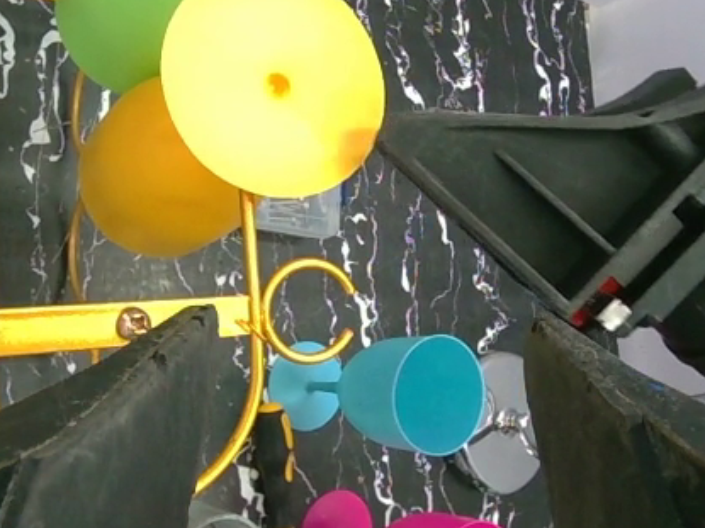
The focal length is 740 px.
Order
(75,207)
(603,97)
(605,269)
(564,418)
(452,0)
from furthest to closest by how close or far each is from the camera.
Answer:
(603,97), (452,0), (75,207), (605,269), (564,418)

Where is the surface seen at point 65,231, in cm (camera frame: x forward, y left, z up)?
(52.5, 20.2, 2.3)

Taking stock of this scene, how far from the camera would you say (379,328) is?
68.8 cm

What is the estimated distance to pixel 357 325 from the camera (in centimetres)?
67.2

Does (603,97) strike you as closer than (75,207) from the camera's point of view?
No

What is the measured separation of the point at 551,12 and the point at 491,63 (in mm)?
148

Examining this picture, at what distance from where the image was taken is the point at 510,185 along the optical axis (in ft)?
0.746

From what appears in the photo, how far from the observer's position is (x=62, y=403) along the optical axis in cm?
9.5

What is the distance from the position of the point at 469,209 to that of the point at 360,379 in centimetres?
30.5

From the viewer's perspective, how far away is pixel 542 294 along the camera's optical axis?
224 millimetres

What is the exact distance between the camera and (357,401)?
0.520 metres

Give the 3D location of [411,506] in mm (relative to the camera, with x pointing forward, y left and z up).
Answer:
(691, -56, -226)

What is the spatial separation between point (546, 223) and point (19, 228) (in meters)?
0.400

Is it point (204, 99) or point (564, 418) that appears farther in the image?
point (204, 99)

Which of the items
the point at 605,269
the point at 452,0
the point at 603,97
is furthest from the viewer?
the point at 603,97

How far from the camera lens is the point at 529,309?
81.9 centimetres

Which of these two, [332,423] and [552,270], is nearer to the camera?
[552,270]

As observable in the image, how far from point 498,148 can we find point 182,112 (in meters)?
0.096

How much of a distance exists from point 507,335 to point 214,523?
1.352 feet

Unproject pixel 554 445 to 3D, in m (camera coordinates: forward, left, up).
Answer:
(0.123, -0.034, -0.030)

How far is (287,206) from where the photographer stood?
603 millimetres

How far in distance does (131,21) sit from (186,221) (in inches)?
3.49

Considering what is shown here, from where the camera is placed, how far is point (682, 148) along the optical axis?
0.718 ft
